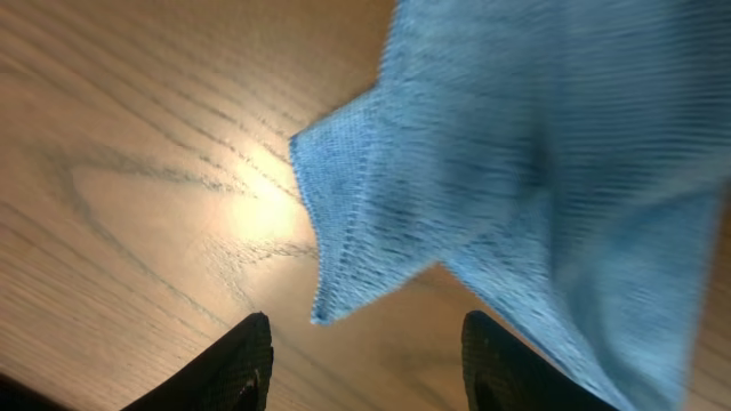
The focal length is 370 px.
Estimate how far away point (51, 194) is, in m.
0.18
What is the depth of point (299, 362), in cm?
19.1
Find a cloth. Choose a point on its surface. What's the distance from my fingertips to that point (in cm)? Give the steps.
Where the fingertips would meet: at (361, 340), depth ≈ 9.5 cm
Cloth: at (523, 163), depth ≈ 13.2 cm
Ahead = object depth − fingertip depth = 13.2 − 9.5 = 3.7 cm
Right of the fingertips ≈ 5.8 cm
Down from the fingertips ≈ -4.9 cm
Straight-line distance = √(ahead² + right² + down²) = √(3.7² + 5.8² + (-4.9)²) = 8.4 cm
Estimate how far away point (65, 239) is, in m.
0.19
